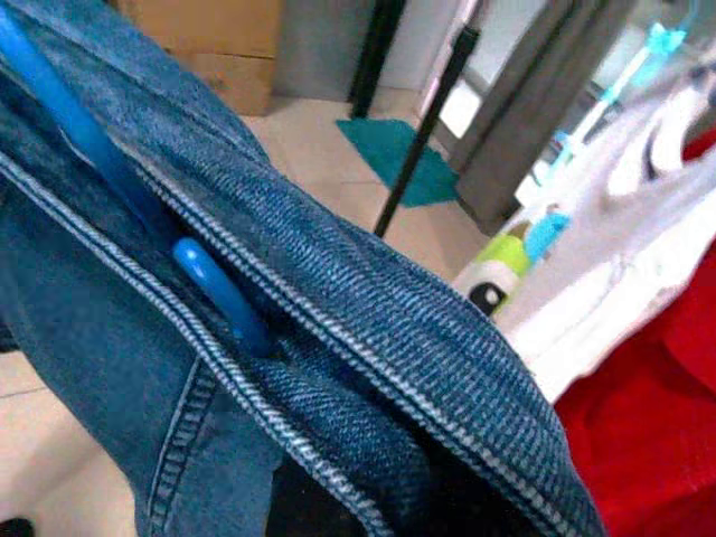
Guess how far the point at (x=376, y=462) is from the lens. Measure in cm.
roughly 6.2 centimetres
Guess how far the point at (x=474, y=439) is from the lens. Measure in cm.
roughly 6.4 centimetres
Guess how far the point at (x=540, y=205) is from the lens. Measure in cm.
roughly 59.8 centimetres
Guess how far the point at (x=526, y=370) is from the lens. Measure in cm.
roughly 8.0 centimetres
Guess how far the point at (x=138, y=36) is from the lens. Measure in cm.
roughly 13.9 centimetres
